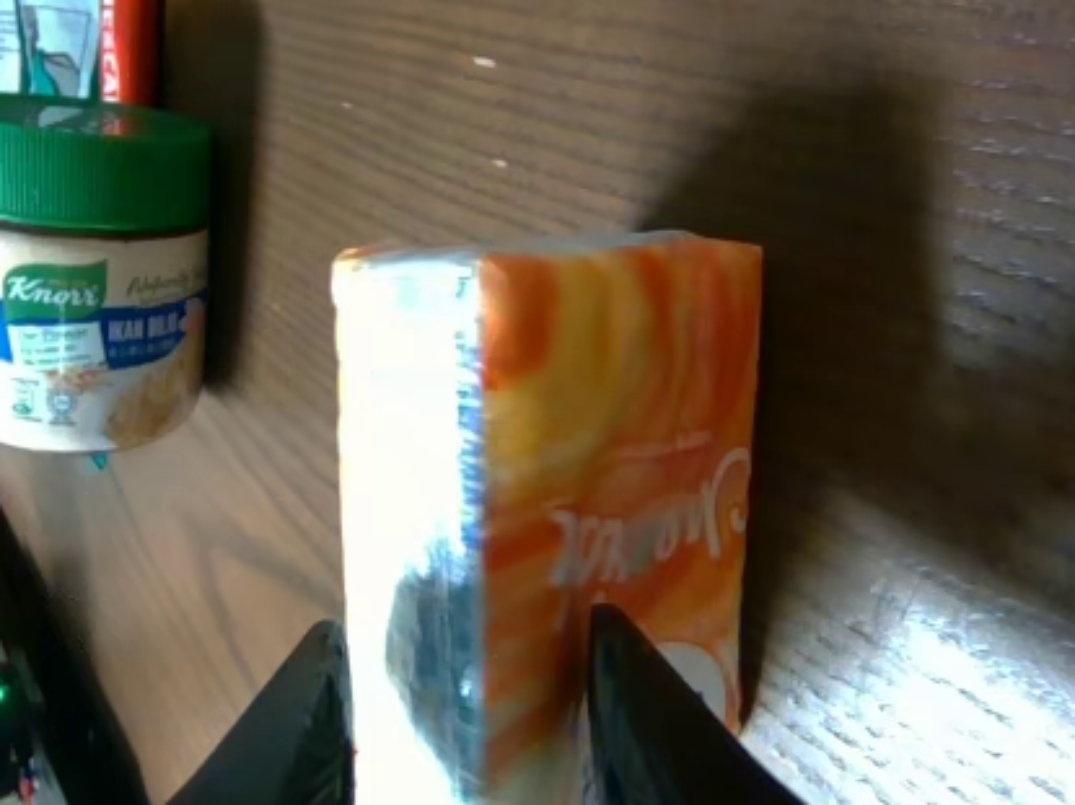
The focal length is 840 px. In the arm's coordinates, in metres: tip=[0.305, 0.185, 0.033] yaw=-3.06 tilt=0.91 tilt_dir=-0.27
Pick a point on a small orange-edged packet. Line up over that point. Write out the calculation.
Small orange-edged packet: at (550, 355)
Where the gripper would land: (446, 684)
Gap right in the picture ≈ 0.010 m
Gap up in the picture ≈ 0.038 m
Picture right, in the arm's axes = (cos(yaw), sin(yaw)) = (cos(-3.06), sin(-3.06)) = (-0.997, -0.082)
Picture up, in the arm's axes = (-sin(yaw), cos(yaw)) = (0.082, -0.997)
Move = gap right * picture right + gap up * picture up = 0.010 * (-0.997, -0.082) + 0.038 * (0.082, -0.997) = (-0.007, -0.039) m
Goal = tip + move = (0.305, 0.185) + (-0.007, -0.039) = (0.298, 0.146) m
Length of the move = sqrt((-0.007)^2 + (-0.039)^2) = 0.040 m
Already lined up (within 0.02 m)? 0.040 >= 0.02, so no
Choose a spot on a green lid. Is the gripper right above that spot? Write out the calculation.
Green lid: at (50, 161)
Where the gripper would land: (446, 684)
Gap right in the picture ≈ -0.139 m
Gap up in the picture ≈ 0.068 m
Picture right, in the arm's axes = (cos(yaw), sin(yaw)) = (cos(-3.06), sin(-3.06)) = (-0.997, -0.082)
Picture up, in the arm's axes = (-sin(yaw), cos(yaw)) = (0.082, -0.997)
Move = gap right * picture right + gap up * picture up = -0.139 * (-0.997, -0.082) + 0.068 * (0.082, -0.997) = (0.144, -0.056) m
Goal = tip + move = (0.305, 0.185) + (0.144, -0.056) = (0.449, 0.129) m
Length of the move = sqrt(0.144^2 + (-0.056)^2) = 0.155 m
Lined up (within 0.02 m)? 0.155 >= 0.02, so no
